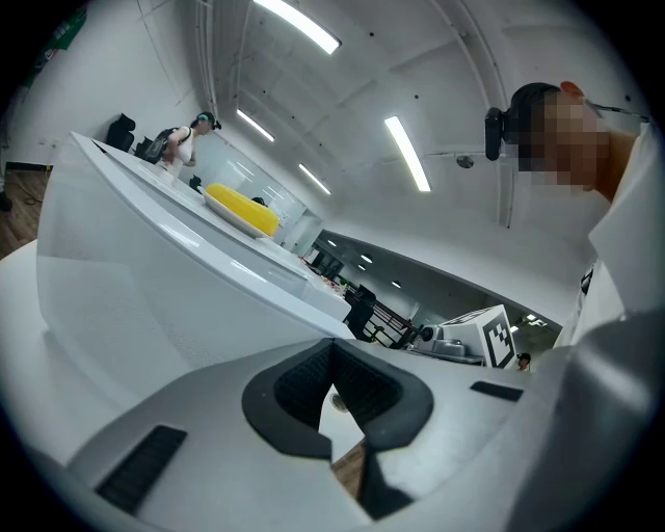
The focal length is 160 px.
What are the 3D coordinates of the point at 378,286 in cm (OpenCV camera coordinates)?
(164.9, 79.6, 518.1)

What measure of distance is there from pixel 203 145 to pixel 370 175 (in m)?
4.924

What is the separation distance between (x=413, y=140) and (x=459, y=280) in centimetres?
264.4

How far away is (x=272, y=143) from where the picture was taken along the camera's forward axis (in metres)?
4.176

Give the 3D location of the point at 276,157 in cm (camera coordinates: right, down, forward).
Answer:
(-174.3, -345.6, 442.0)

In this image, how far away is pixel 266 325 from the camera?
0.097m

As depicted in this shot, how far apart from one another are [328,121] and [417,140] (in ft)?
6.724

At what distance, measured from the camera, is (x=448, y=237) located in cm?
270.0

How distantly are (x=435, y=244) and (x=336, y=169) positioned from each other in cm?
368.2

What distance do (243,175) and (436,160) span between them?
5021 mm

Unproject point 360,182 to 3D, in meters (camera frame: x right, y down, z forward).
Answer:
(0.895, -2.436, 4.384)

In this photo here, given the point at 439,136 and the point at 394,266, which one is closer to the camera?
the point at 439,136

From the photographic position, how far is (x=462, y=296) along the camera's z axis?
160.08 inches

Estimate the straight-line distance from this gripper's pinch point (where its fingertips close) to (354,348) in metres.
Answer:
0.019

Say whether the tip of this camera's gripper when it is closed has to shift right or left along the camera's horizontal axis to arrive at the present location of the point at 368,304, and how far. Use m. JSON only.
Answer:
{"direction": "right", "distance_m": 0.456}

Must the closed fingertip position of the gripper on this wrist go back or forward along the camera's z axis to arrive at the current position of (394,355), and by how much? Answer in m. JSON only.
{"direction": "back", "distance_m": 0.032}

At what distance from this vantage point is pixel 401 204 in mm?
3702

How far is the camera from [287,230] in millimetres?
5328

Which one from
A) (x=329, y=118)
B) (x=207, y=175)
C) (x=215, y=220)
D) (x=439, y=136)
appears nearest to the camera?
(x=215, y=220)

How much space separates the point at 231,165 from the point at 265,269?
5.490 meters

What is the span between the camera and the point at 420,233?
316.3 centimetres

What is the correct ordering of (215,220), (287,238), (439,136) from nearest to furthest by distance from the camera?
(215,220), (439,136), (287,238)

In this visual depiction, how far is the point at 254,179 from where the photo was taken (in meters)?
4.306

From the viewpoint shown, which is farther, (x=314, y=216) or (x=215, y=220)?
(x=314, y=216)

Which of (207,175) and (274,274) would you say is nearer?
(274,274)

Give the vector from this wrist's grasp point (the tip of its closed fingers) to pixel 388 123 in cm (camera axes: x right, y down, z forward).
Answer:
(66.7, -169.1, 130.1)

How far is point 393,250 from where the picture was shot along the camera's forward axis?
3.503 meters
